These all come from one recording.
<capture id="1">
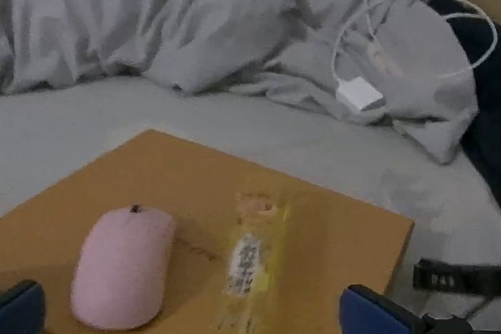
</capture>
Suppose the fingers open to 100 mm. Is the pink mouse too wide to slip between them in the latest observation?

No

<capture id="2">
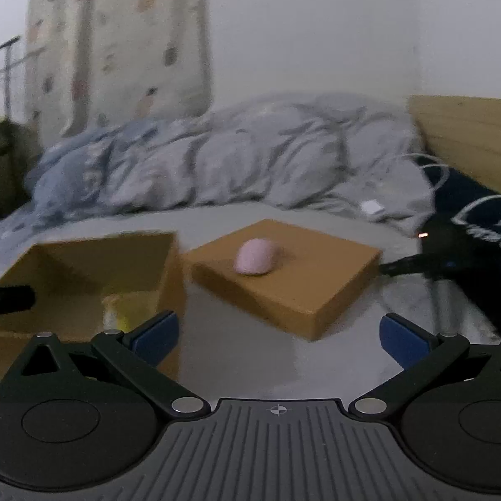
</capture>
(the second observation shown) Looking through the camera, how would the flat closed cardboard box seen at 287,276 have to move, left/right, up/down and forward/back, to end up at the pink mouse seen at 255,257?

Left 51 mm / up 30 mm / forward 10 mm

